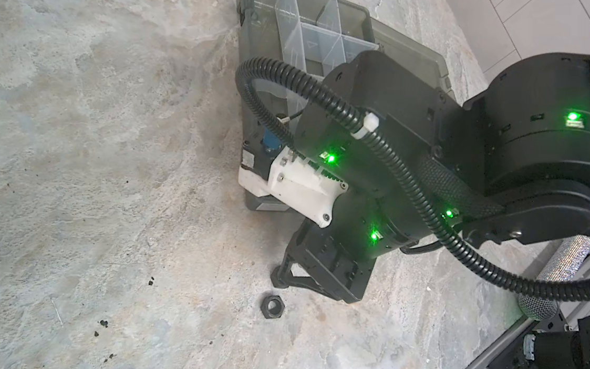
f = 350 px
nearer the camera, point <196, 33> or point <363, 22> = Point <196, 33>
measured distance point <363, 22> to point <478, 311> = 433 mm
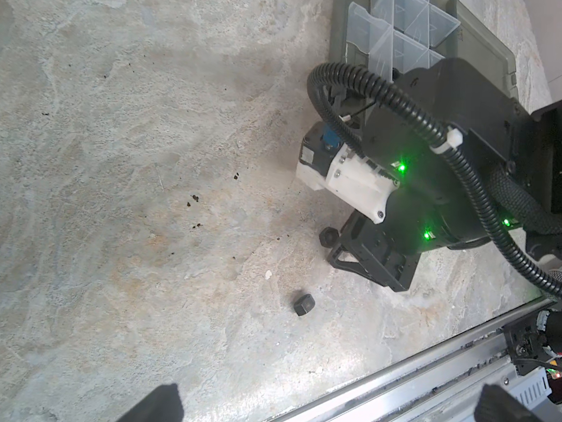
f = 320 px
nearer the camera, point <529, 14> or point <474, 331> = Point <474, 331>
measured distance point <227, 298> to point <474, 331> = 348 mm
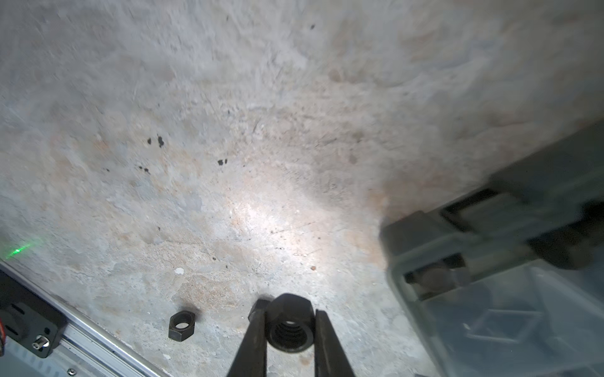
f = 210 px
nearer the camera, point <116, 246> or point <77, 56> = Point <77, 56>
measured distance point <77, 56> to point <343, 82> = 178 mm
